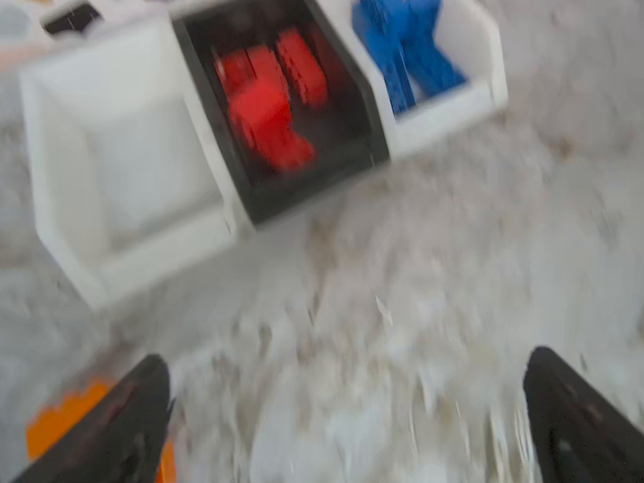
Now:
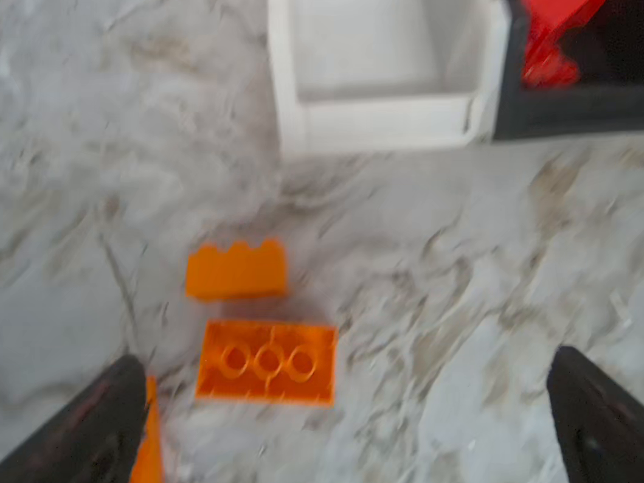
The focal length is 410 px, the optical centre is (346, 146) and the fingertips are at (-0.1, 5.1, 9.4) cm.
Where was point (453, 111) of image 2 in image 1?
[215, 220]
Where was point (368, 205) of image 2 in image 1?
[184, 314]
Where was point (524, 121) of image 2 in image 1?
[270, 205]
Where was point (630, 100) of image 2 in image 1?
[341, 158]
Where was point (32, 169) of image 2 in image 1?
out of view
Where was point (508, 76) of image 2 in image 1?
[239, 183]
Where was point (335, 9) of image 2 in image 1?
[127, 162]
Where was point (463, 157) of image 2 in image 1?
[251, 242]
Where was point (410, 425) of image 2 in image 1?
[243, 475]
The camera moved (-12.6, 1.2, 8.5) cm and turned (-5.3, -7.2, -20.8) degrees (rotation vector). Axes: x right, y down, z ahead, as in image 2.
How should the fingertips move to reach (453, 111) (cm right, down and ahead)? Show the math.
Same point in image 1: (215, 220)
Lens distortion: small
With the camera's turn undone = (215, 220) rotated by (5.3, 7.2, 20.8) degrees = (259, 140)
Disparity in x = 259 - 453 = -194 px
Pixels from centre = 259 - 346 = -87 px
Depth = (focal length * move right - pixels from centre * move ahead) / disparity = (410 * (-12.6) - (-87) * 8.5) / (-194) = (-5166 - (-739.5)) / (-194) = -4426.5 / (-194) = 22.8 cm
Right of the camera: about 6.0 cm
Down from the camera: about -1.8 cm
From the fingertips = (right, down, depth) - fingertips = (6.0, -1.8, 22.8) - (-0.1, 5.1, 9.4) = (6.1, -6.9, 13.4) cm
Between the fingers? no
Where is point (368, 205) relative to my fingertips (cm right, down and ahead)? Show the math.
Same point in image 1: (184, 314)
Lens distortion: small
With the camera's turn undone = (184, 314) rotated by (5.3, 7.2, 20.8) degrees = (205, 211)
Disparity in x = 205 - 368 = -163 px
Pixels from centre = 205 - 346 = -141 px
Depth = (focal length * move right - pixels from centre * move ahead) / disparity = (410 * (-12.6) - (-141) * 8.5) / (-163) = (-5166 - (-1198.5)) / (-163) = -3967.5 / (-163) = 24.3 cm
Right of the camera: about 1.3 cm
Down from the camera: about 3.3 cm
From the fingertips = (right, down, depth) - fingertips = (1.3, 3.3, 24.3) - (-0.1, 5.1, 9.4) = (1.4, -1.8, 14.9) cm
Between the fingers? no
